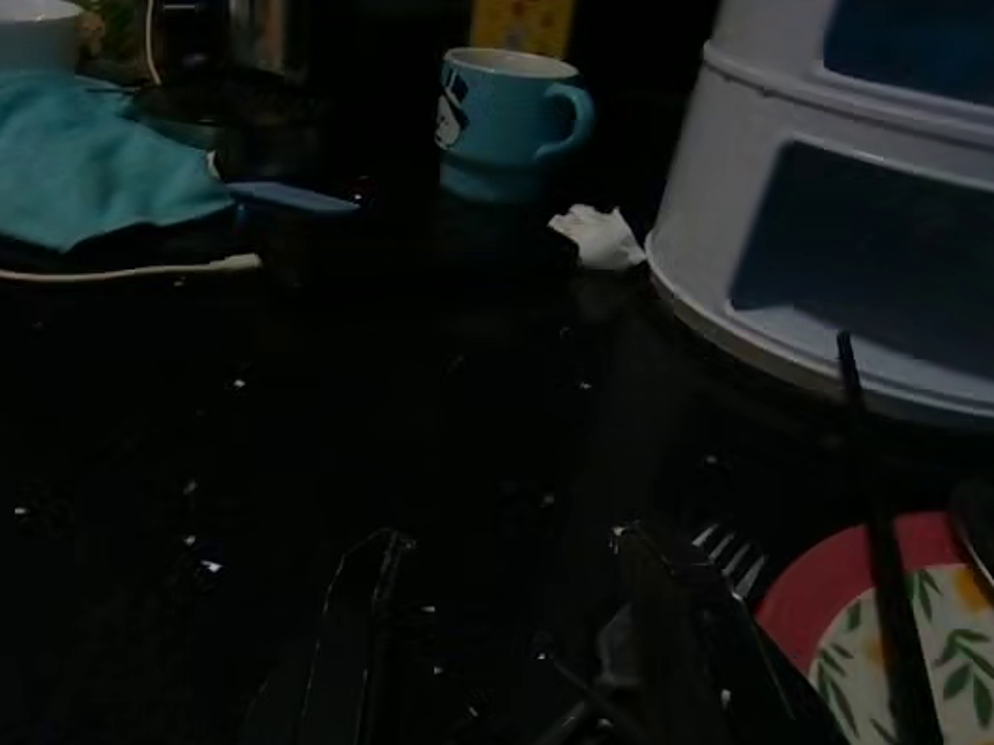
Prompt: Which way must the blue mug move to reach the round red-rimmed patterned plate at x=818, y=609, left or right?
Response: right

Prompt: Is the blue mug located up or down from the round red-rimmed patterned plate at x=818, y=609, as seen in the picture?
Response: up

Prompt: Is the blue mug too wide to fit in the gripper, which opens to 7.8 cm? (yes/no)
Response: yes

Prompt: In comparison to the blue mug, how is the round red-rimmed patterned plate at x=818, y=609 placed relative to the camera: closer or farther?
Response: closer

